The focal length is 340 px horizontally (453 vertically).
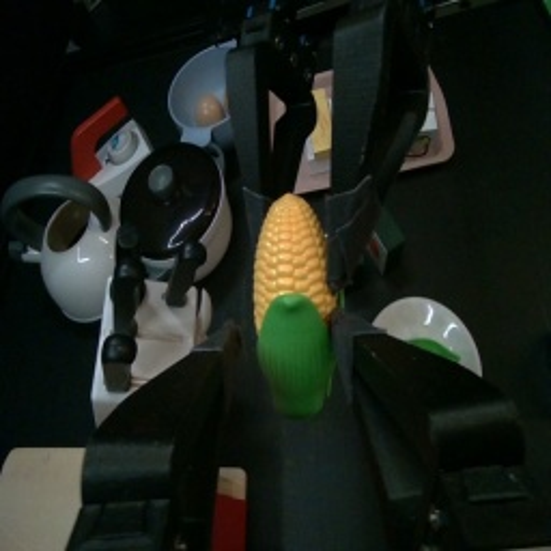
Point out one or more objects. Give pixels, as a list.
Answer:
- little yellow toy corn [287, 255]

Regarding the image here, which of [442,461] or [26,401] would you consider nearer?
[442,461]

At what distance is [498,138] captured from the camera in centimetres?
37.7

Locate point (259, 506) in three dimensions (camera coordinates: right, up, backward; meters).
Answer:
(-0.015, -0.150, -0.293)

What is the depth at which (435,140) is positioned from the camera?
0.370 m

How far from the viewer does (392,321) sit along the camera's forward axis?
32.0cm

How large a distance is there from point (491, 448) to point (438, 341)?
25.9 centimetres

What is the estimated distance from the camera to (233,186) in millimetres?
423

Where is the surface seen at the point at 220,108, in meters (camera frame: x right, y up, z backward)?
(-0.073, 0.167, -0.440)

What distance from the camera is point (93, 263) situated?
0.356 meters

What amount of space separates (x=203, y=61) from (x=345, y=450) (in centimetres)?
39.3

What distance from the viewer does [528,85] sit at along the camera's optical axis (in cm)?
39.5

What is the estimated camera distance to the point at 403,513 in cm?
9.9

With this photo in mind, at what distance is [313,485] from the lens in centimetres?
29.2

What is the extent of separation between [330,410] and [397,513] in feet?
0.706

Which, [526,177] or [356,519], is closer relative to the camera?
[356,519]

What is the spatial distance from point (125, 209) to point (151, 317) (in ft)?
0.493

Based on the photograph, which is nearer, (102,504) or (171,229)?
(102,504)
